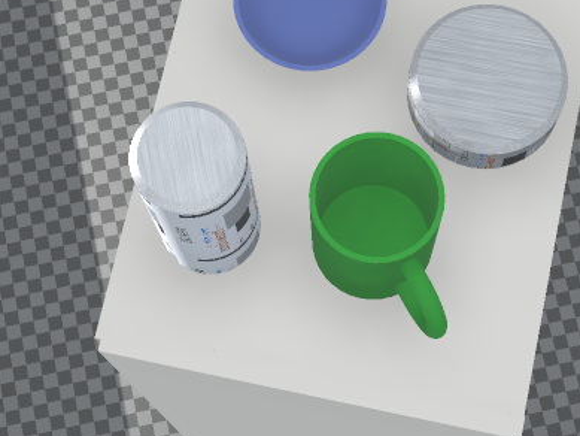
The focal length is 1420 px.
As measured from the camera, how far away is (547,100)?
747mm

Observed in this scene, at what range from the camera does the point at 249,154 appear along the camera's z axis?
782 mm

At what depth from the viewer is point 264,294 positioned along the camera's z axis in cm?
76.1

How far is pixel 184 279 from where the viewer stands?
765mm

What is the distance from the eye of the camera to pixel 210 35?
2.625 ft

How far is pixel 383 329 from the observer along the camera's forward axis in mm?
755

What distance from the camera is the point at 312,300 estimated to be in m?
0.76
